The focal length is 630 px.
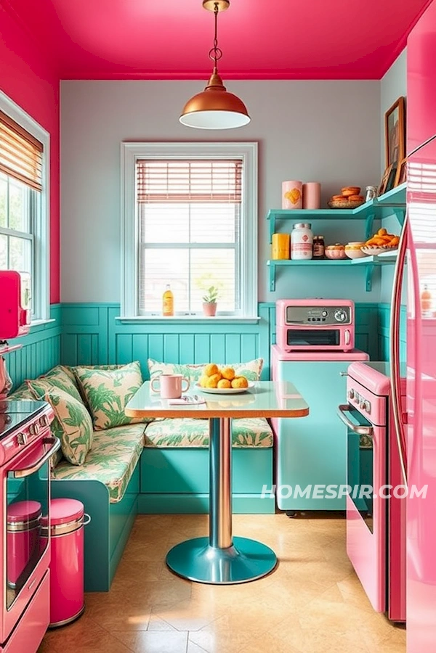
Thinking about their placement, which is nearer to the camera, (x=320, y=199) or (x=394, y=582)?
(x=394, y=582)

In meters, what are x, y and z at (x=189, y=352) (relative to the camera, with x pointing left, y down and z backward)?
(0.20, 0.18, -4.38)

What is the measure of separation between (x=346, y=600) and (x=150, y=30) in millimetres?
3092

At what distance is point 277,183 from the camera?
4344 mm

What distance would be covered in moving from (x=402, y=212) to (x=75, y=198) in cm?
217

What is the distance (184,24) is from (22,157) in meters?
1.15

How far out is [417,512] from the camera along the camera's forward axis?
1.71m

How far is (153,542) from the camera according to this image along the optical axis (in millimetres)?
3367

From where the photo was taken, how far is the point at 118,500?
294 cm

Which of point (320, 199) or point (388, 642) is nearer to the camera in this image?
point (388, 642)

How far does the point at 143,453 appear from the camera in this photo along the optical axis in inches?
149

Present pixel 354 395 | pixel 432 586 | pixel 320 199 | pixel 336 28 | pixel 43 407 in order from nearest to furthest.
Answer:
pixel 432 586
pixel 43 407
pixel 354 395
pixel 336 28
pixel 320 199

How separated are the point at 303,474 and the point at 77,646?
173 cm

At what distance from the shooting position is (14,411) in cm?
218

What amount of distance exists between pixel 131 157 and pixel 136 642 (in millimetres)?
3060

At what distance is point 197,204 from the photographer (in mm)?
4418

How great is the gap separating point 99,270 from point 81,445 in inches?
63.9

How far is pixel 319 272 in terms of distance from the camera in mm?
4395

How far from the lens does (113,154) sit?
171 inches

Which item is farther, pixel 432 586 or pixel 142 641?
pixel 142 641

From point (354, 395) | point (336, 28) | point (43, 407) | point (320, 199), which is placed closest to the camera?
point (43, 407)

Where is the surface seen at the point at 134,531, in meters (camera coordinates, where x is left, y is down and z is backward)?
(0.47, 1.14, -3.53)

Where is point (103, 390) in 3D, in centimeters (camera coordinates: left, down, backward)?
(72, 40, -399)
